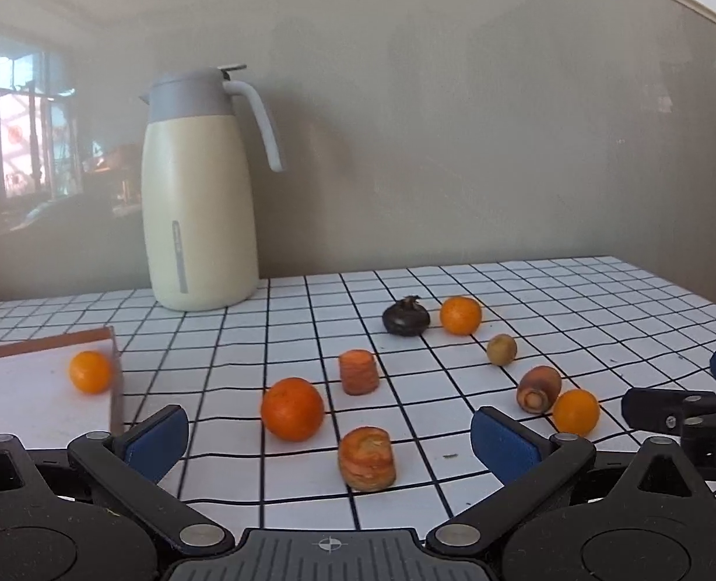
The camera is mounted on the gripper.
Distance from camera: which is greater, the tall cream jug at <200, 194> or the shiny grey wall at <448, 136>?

the shiny grey wall

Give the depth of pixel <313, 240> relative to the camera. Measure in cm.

61.5 cm

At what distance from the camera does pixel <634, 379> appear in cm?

30.8 cm

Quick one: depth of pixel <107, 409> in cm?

27.6 cm

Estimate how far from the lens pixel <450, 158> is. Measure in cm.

61.3 cm

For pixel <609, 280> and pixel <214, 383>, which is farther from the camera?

pixel <609, 280>

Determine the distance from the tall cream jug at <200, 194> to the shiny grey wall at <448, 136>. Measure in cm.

36.4 cm

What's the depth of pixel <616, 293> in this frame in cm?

49.9 cm

